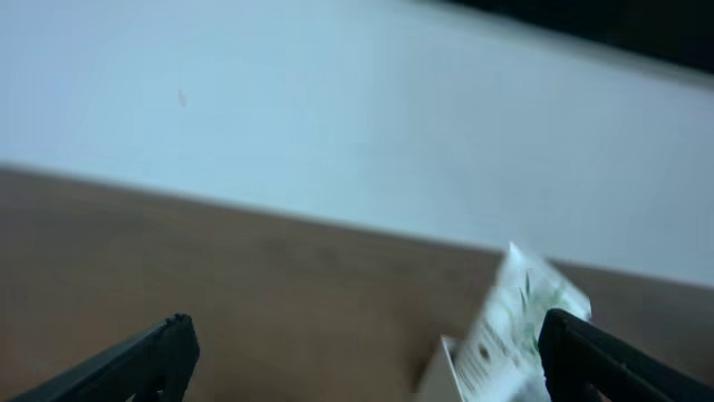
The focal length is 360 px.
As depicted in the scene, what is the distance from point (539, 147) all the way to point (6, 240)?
758mm

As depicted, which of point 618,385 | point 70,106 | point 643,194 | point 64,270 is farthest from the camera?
point 643,194

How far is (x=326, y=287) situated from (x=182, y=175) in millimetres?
317

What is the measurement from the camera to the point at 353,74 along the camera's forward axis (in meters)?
0.537

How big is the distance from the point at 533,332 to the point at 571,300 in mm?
36

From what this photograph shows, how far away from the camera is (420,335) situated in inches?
18.00

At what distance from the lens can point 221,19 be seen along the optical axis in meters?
0.498

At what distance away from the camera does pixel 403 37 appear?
51.6cm

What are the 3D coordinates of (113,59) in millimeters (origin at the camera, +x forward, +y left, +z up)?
(518, 357, 206)

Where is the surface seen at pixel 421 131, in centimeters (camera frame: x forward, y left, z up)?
(58.1, -9.8, 11.3)

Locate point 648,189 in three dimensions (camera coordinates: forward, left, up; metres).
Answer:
(0.641, -0.516, 0.023)

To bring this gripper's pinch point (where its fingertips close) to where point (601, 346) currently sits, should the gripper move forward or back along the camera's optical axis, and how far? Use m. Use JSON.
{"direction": "back", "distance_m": 0.024}

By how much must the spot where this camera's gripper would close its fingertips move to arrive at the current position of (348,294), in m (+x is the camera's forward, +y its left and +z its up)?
(0.399, 0.015, -0.092)

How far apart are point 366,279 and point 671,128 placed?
0.557 metres

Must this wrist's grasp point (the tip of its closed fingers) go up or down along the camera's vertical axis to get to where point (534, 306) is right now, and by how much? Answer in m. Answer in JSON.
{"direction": "down", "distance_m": 0.040}

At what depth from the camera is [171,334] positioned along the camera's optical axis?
8.4cm

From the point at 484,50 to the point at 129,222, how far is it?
0.572m

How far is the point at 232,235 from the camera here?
55.1 centimetres

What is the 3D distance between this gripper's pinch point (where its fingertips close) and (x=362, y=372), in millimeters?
330

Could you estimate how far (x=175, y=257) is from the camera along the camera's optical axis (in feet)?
1.576

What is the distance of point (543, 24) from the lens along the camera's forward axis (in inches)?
20.23

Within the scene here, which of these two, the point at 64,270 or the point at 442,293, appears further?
the point at 442,293

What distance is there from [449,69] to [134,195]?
53.2 cm

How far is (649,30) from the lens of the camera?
0.524 meters

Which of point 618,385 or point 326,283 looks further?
point 326,283

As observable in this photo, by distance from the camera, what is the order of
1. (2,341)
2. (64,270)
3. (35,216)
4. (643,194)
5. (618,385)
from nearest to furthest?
(618,385) < (2,341) < (64,270) < (35,216) < (643,194)

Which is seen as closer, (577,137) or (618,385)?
(618,385)
